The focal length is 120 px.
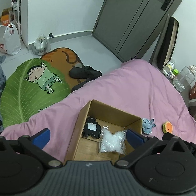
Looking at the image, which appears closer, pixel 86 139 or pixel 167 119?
pixel 86 139

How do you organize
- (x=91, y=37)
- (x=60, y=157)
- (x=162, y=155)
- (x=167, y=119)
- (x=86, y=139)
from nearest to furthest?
(x=162, y=155)
(x=60, y=157)
(x=86, y=139)
(x=167, y=119)
(x=91, y=37)

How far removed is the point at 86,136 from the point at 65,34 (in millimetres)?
1295

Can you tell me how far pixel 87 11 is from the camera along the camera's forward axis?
111.7 centimetres

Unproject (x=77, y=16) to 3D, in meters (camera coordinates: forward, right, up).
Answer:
(1.094, -0.217, 0.955)

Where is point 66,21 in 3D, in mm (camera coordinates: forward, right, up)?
(1060, -338, 859)

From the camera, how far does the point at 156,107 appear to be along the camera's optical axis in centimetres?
48.7

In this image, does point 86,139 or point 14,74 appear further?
point 14,74

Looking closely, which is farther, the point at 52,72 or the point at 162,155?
the point at 52,72

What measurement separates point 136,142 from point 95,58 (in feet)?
4.17

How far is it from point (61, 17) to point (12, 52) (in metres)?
0.63

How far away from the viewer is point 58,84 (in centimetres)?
92.3

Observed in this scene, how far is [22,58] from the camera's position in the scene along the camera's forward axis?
931 mm

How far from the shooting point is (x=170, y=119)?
49.1cm

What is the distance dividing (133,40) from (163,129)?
108.8cm

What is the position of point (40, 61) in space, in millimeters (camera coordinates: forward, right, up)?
(974, -544, 350)

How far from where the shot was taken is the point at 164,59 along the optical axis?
0.72 metres

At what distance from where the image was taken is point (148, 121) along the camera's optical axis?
0.42m

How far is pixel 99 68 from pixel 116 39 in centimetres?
48.7

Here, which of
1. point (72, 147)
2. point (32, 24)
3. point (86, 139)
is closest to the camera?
point (72, 147)

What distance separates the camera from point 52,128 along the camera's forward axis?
0.30m

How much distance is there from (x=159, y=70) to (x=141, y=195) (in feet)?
2.97

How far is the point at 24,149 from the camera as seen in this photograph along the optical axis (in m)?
0.07
